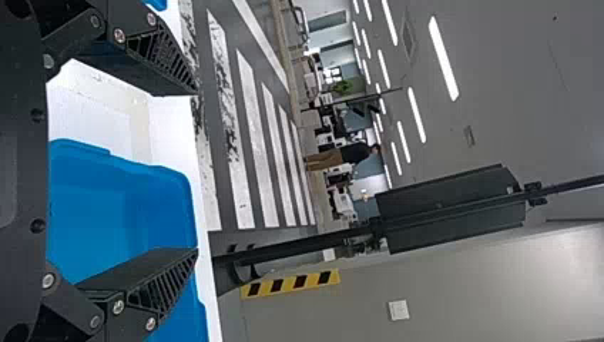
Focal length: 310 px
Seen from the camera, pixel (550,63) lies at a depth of 2.442 m.
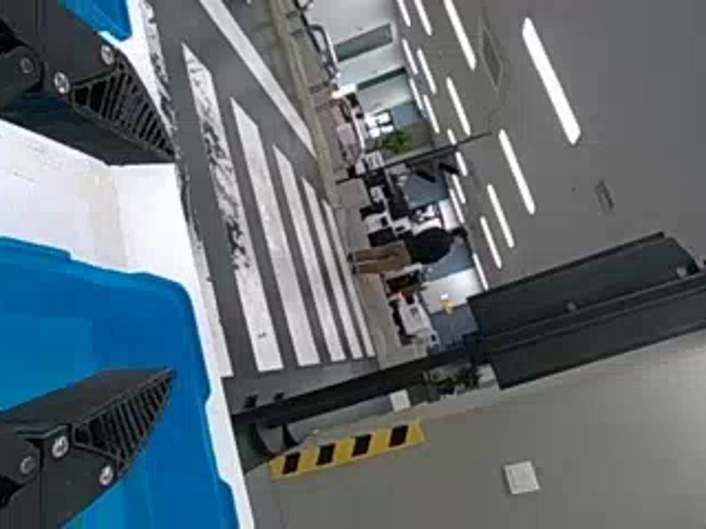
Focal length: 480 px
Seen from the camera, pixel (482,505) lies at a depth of 2.196 m.
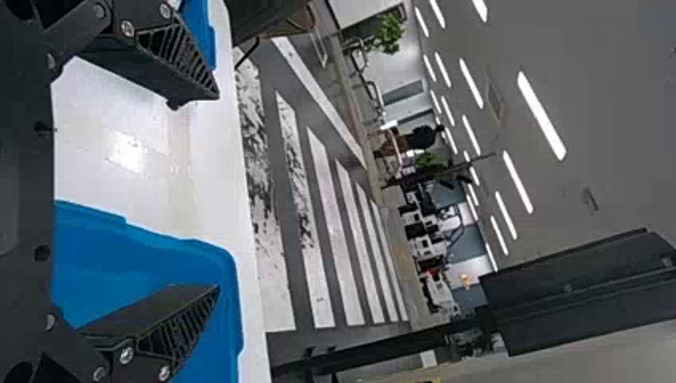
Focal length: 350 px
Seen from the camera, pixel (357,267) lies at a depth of 4.166 m.
